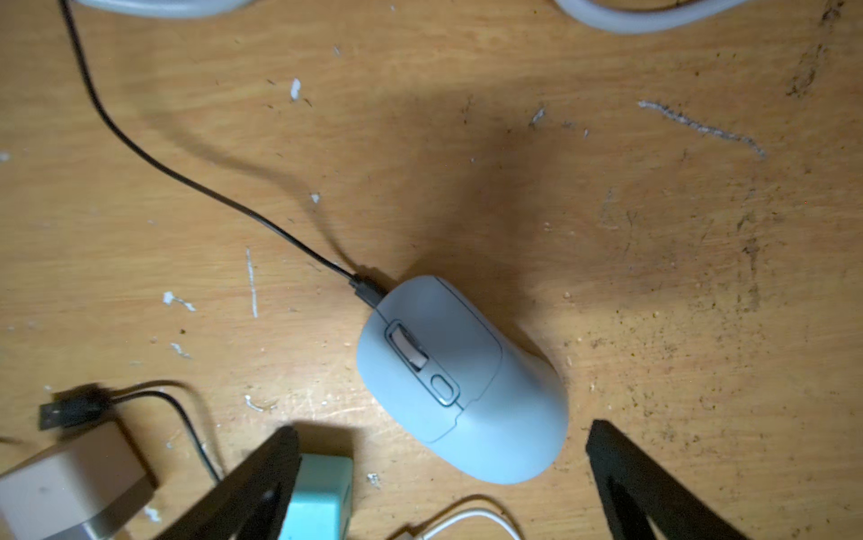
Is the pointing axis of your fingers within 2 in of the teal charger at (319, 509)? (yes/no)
no
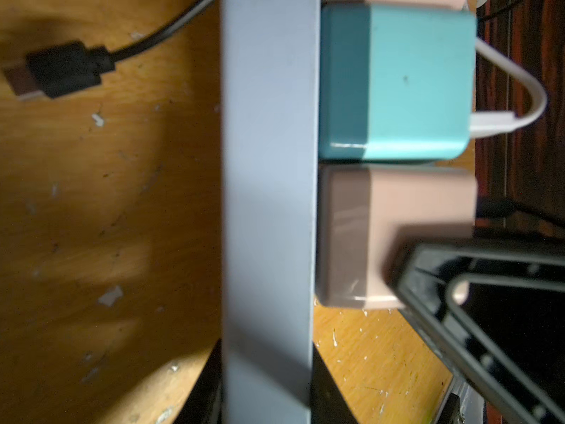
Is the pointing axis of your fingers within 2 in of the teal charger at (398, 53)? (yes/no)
no
